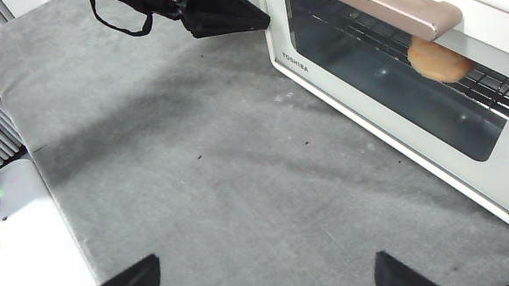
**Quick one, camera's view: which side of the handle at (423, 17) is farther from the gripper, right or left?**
right

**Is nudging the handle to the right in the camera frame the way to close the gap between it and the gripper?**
no

